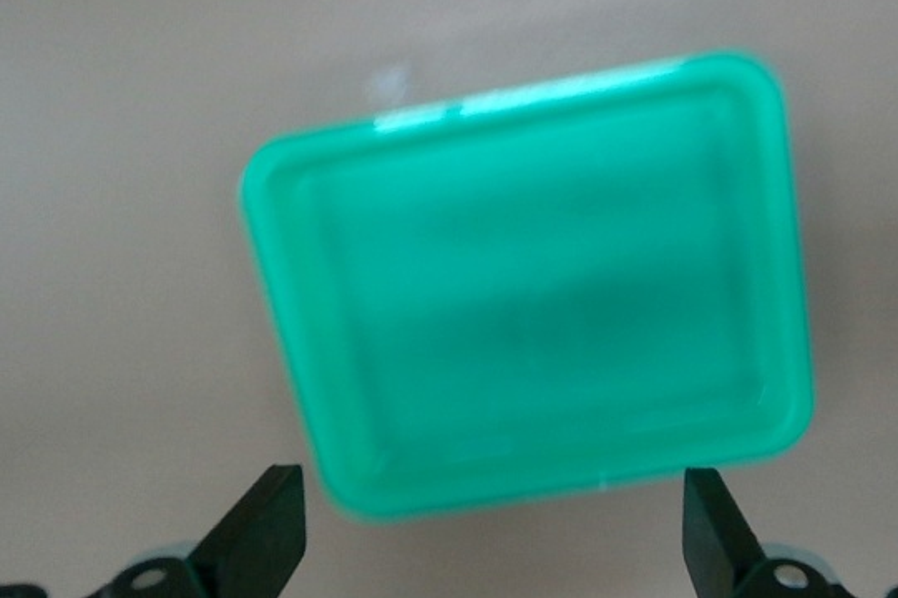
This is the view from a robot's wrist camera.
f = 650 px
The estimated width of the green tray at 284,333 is 33.0 cm.
